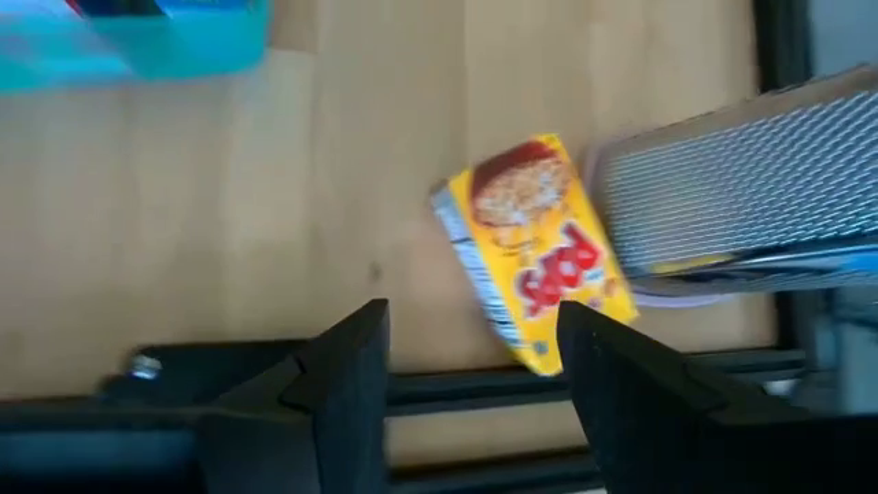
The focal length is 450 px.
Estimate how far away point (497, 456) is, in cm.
27.4
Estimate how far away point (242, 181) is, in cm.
24.9
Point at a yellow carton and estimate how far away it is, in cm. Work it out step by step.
Pixel: (541, 261)
Edges: (475, 290), (600, 226)
Size in the image = √((600 - 475)² + (290 - 226)²) = 140 px
Physical size ≈ 8.2 cm
Distance from the camera = focal length · physical size / size in the image = 450 · 8.2 / 140 = 26.4 cm
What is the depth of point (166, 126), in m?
0.24
